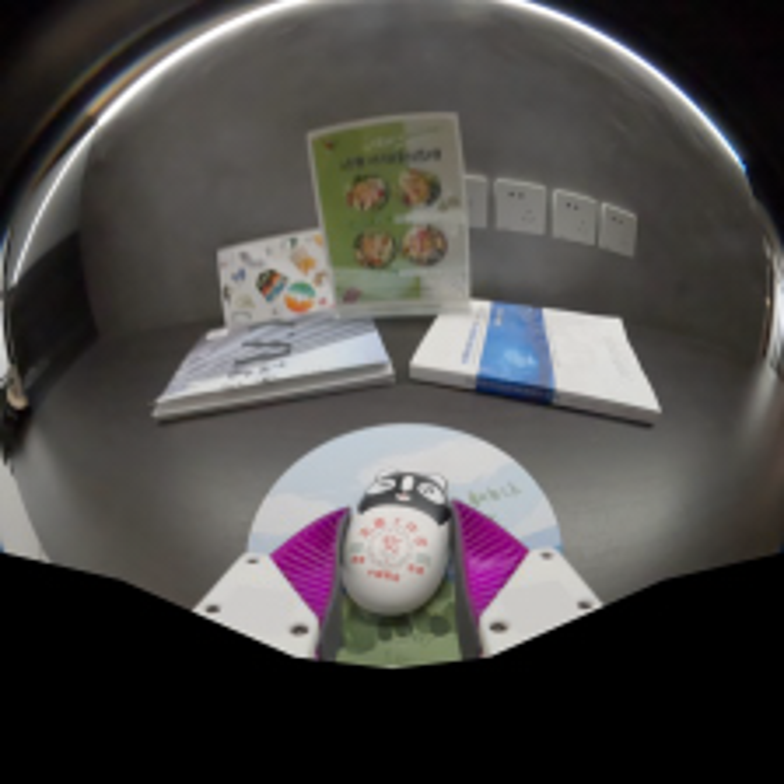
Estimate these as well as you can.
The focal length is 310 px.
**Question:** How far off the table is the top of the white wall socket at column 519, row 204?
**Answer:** around 231 mm

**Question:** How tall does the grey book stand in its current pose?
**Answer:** around 26 mm

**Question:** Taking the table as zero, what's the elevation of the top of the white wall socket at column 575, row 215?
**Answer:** around 228 mm

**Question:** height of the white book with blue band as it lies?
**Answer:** around 28 mm

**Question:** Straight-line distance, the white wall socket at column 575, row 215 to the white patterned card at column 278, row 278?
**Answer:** around 530 mm

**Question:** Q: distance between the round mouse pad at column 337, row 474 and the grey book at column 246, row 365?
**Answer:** around 221 mm

